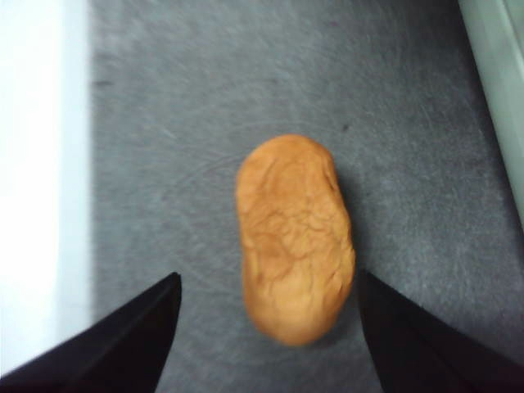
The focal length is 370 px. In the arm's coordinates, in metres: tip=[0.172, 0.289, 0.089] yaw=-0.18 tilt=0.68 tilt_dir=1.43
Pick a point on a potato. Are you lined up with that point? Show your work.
Potato: pixel (295, 225)
Spot straight below the gripper: (272, 288)
Gap right in the picture ≈ 0.010 m
Gap up in the picture ≈ 0.025 m
Picture right, in the arm's axes = (cos(yaw), sin(yaw)) = (cos(-0.18), sin(-0.18)) = (0.984, -0.179)
Picture up, in the arm's axes = (-sin(yaw), cos(yaw)) = (0.179, 0.984)
Move = gap right * picture right + gap up * picture up = 0.010 * (0.984, -0.179) + 0.025 * (0.179, 0.984) = (0.014, 0.023) m
Target = tip + move = (0.172, 0.289) + (0.014, 0.023) = (0.186, 0.312) m
Distance to move = sqrt(0.014^2 + 0.023^2) = 0.027 m
Lined up (within 0.02 m)? 0.027 >= 0.02, so no
